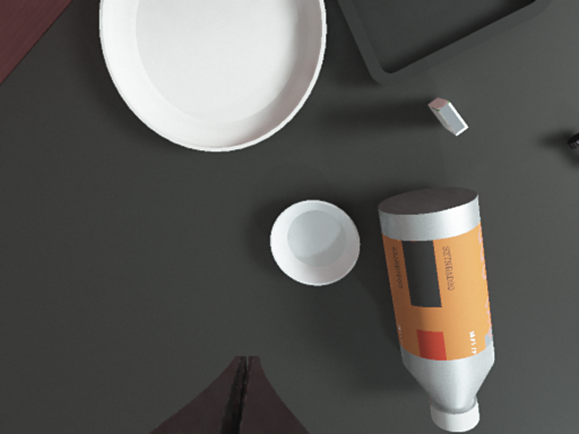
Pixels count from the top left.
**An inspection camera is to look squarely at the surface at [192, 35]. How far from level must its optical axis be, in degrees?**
90°

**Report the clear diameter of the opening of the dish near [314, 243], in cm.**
5.7 centimeters

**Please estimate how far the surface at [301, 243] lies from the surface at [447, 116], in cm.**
13.0 centimeters

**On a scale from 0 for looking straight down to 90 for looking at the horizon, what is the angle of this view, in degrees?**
20°

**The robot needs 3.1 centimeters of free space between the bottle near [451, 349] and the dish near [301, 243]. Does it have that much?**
no

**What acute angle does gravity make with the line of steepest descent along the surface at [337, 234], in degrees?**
90°

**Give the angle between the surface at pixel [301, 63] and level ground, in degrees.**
23°

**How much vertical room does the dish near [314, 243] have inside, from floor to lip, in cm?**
1.0 centimeters

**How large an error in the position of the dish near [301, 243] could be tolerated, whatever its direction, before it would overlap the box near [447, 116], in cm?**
7.9 centimeters

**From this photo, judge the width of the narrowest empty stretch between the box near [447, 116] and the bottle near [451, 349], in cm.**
3.7 centimeters

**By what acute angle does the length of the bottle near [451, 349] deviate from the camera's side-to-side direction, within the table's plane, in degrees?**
78°

